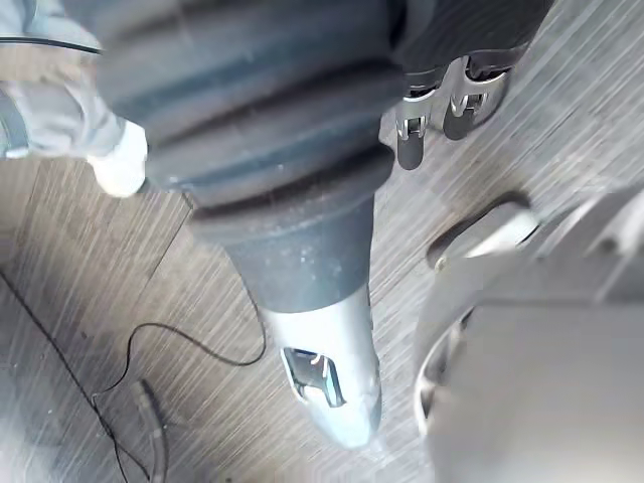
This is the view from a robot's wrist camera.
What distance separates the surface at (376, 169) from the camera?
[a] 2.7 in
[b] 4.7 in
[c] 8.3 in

[a]

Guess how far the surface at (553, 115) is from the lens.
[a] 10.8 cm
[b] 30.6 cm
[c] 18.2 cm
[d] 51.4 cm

[d]

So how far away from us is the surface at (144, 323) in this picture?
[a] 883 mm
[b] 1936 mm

[a]

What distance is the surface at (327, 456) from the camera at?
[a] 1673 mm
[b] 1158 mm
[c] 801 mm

[c]

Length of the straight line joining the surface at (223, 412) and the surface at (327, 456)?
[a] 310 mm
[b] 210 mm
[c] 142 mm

[a]

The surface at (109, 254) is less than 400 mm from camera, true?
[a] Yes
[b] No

[b]

